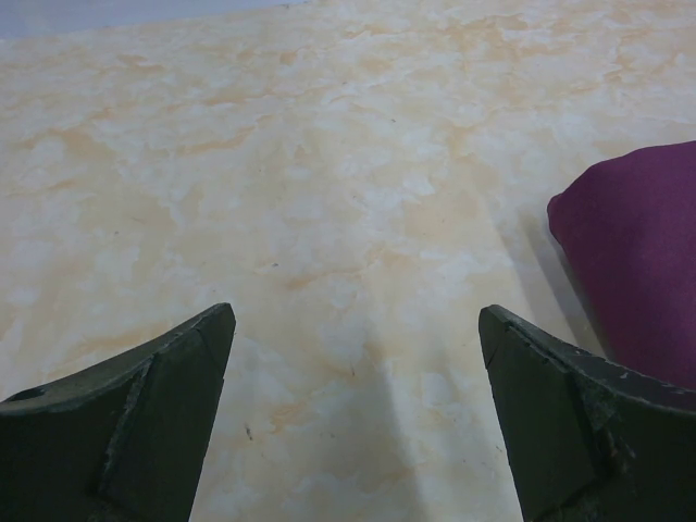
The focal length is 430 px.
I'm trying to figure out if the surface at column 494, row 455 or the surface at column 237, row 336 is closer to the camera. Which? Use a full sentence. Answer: Comparing the surface at column 494, row 455 and the surface at column 237, row 336, the smaller distance from the camera belongs to the surface at column 494, row 455.
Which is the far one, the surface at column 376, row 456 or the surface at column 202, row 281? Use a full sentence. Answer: Of the surface at column 376, row 456 and the surface at column 202, row 281, the camera is farther from the surface at column 202, row 281.
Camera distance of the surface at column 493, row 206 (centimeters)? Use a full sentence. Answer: The surface at column 493, row 206 is at a depth of 26.4 cm.
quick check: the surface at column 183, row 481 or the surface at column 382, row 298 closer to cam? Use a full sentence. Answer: Checking the surface at column 183, row 481 against the surface at column 382, row 298, the one with less depth is the surface at column 183, row 481.
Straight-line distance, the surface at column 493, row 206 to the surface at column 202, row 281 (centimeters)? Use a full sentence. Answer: The distance separating the surface at column 493, row 206 and the surface at column 202, row 281 is roughly 18.0 cm.
